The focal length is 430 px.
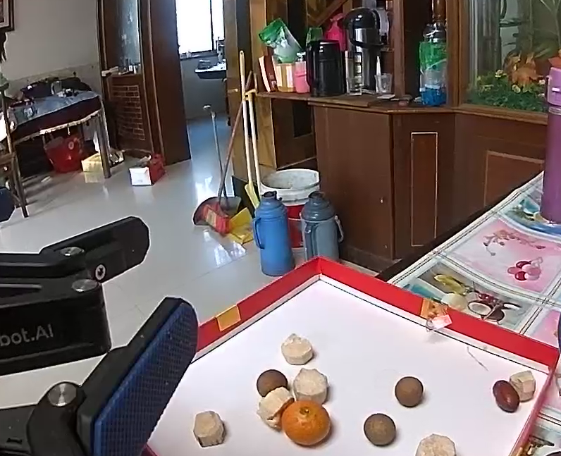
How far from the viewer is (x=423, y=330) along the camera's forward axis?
379mm

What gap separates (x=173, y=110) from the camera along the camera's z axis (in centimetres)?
367.9

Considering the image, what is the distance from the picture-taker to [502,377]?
1.021ft

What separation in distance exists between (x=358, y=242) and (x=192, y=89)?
3.108 metres

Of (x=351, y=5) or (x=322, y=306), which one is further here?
(x=351, y=5)

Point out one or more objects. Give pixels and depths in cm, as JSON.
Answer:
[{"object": "mandarin", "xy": [307, 423], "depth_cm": 27.2}, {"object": "red tray", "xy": [524, 410], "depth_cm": 27.6}, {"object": "longans", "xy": [409, 391], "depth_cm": 29.7}]

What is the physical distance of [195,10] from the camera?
4868mm

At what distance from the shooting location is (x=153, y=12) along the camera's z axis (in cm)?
326.7

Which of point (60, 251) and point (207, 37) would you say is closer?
point (60, 251)

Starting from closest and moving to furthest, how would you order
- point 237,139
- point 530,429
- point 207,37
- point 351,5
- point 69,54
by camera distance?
point 530,429, point 351,5, point 237,139, point 69,54, point 207,37

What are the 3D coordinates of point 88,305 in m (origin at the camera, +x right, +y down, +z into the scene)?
(-0.051, 0.021, 0.104)

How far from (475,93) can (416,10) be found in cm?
41.9

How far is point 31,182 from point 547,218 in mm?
4130

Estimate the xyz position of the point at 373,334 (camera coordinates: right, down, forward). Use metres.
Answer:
(0.081, 0.098, 0.384)

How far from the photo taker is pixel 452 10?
4.375 feet

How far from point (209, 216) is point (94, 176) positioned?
1.794 m

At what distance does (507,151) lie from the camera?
1353 millimetres

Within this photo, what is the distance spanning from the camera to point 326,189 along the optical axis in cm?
195.0
